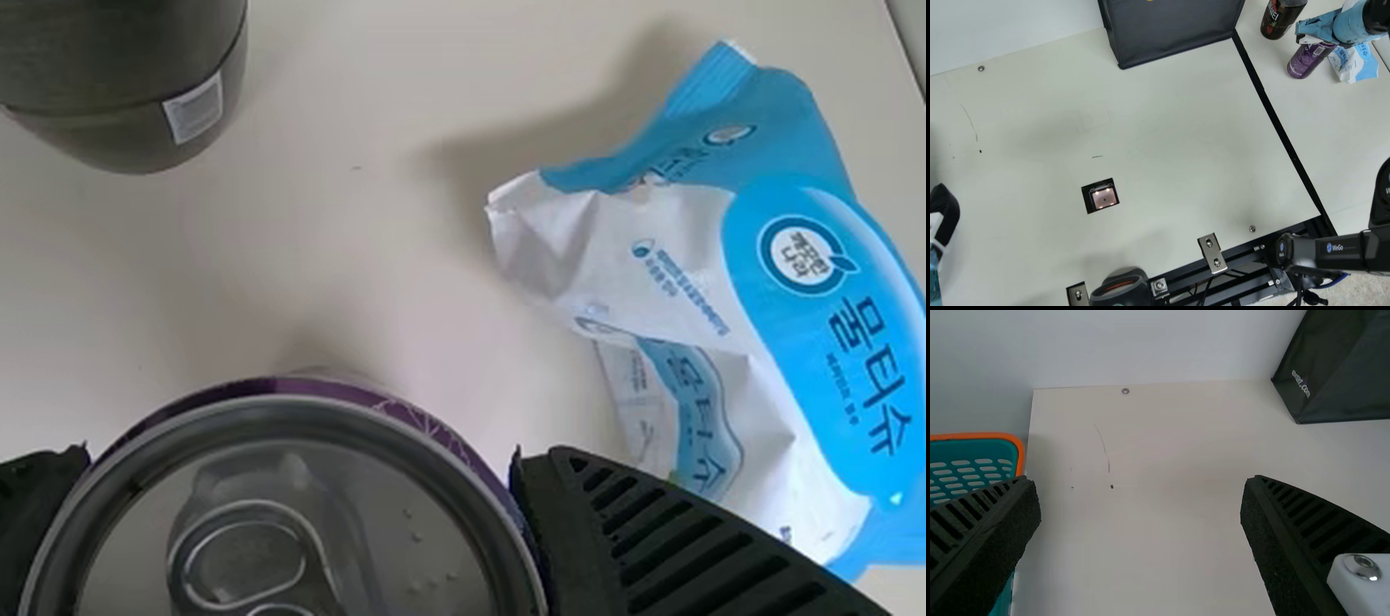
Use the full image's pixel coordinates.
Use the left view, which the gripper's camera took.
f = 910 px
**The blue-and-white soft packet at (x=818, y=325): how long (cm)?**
13.6 cm.

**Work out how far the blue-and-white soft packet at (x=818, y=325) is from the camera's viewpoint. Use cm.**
19.5 cm.

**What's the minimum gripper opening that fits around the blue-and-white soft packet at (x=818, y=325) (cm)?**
8.2 cm.

